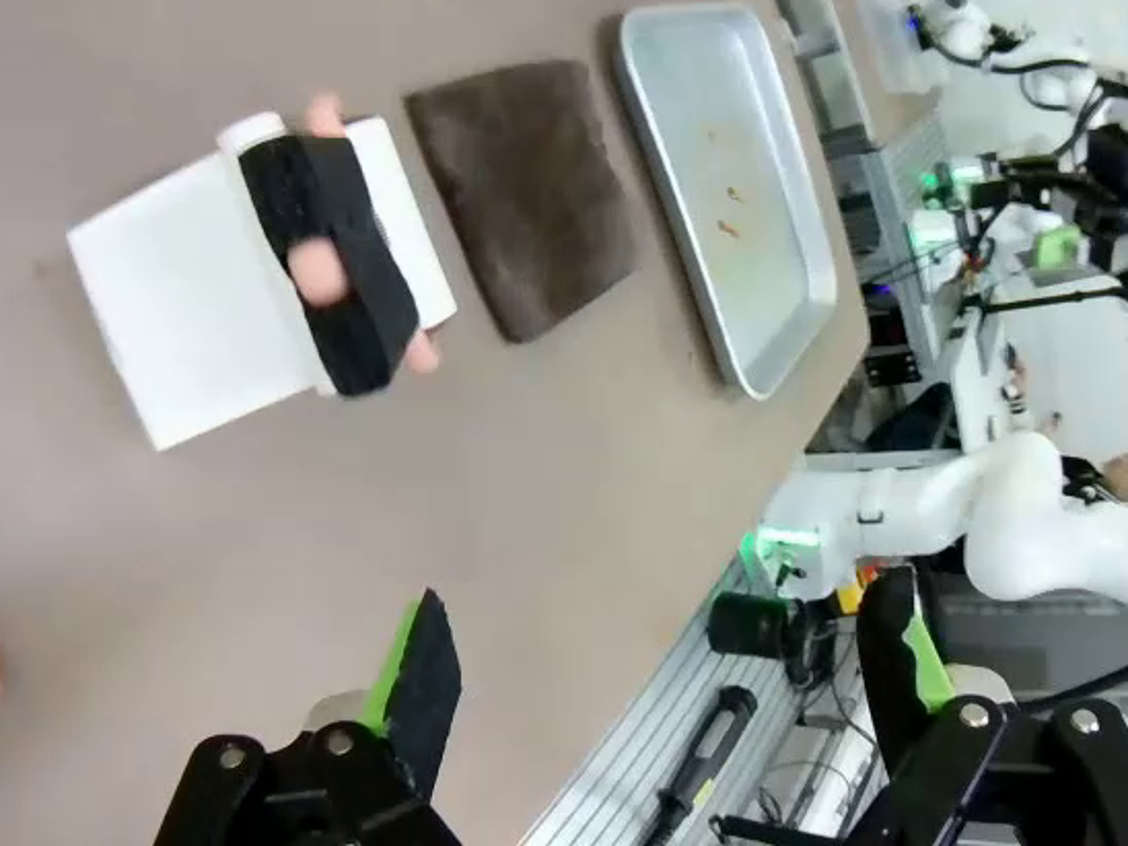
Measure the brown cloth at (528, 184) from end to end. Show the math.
True span ≈ 16.8 cm
Edge pixels: (491, 72), (571, 313)
Span in the image = √((571 − 491)² + (313 − 72)²) = 254 px
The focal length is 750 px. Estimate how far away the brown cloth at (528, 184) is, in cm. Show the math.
Depth = focal length × true span ÷ span in the image = 750 × 16.8 ÷ 254 = 49.6 cm
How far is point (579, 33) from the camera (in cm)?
54.9
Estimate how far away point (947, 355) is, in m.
1.952
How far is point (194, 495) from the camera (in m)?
0.300
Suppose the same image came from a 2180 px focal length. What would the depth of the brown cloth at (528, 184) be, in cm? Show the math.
Depth = focal length × true span ÷ span in the image = 2180 × 16.8 ÷ 254 = 144.2 cm
